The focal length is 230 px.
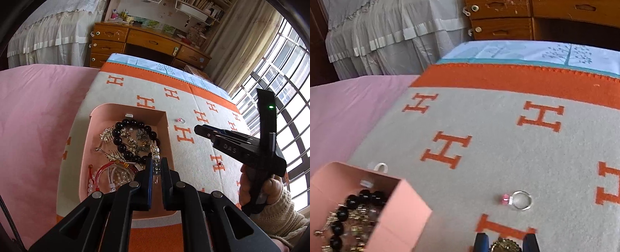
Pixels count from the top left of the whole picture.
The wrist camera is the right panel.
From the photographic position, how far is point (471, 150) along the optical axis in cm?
22.0

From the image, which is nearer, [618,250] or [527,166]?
[618,250]

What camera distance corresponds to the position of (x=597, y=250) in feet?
0.38

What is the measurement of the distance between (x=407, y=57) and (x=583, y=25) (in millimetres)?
1030

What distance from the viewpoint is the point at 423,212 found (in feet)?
0.56

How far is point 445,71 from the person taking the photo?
384 millimetres

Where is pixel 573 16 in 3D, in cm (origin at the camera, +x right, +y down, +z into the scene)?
(43.6, -51.4, 83.0)

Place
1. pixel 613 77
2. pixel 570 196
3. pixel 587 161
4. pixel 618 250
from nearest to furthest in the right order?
pixel 618 250, pixel 570 196, pixel 587 161, pixel 613 77

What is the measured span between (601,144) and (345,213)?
0.842ft

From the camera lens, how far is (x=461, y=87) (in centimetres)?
32.3

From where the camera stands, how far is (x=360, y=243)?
16.8 cm

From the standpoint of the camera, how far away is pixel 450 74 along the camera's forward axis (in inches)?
14.47

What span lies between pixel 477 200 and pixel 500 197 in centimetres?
1.9

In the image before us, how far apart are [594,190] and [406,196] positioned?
0.15 metres

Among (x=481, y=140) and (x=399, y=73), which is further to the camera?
(x=399, y=73)

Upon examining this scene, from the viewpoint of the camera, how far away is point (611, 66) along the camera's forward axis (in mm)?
290

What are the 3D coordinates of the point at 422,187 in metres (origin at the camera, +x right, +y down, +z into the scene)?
(-0.041, 0.056, 0.203)
